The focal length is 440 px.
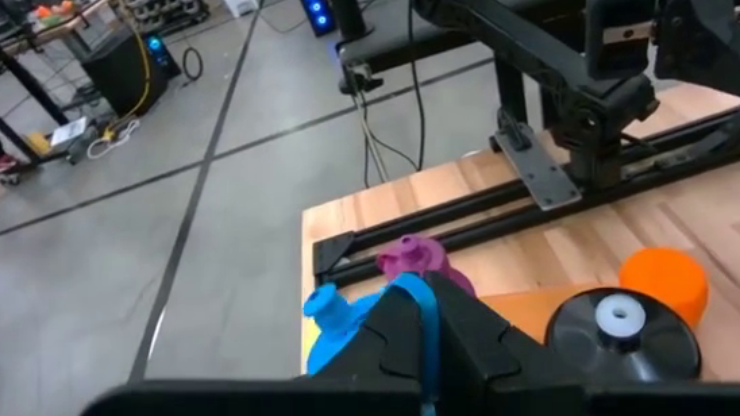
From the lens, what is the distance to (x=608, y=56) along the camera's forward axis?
11.42 inches

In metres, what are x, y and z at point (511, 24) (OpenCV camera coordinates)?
(0.168, -0.217, 0.514)

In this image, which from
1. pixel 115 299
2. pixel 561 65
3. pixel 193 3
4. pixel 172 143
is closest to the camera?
pixel 561 65

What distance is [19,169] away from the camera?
363.2cm

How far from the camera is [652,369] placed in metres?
0.184

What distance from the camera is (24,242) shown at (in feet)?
9.378

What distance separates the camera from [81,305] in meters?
2.166

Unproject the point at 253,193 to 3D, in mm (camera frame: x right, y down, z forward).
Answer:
(-646, -79, 2449)

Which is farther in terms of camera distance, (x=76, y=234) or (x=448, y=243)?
(x=76, y=234)

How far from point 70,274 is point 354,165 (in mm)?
1654

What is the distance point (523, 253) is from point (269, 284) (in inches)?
59.69

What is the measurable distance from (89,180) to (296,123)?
165.6cm

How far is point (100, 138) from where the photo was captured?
377.7cm

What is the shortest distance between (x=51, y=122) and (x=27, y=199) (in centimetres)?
101.6

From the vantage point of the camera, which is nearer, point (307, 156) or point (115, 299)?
point (115, 299)

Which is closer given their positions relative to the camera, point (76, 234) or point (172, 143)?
point (76, 234)

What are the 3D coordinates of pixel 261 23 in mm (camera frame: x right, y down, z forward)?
(-1245, -2118, 5056)

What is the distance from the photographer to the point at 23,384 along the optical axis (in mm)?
1883

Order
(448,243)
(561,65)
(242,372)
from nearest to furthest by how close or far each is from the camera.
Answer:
1. (561,65)
2. (448,243)
3. (242,372)

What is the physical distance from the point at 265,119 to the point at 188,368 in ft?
6.298

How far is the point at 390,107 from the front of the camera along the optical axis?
2.703m

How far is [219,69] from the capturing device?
4.268 m

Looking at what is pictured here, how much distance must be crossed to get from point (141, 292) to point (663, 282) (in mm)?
2218
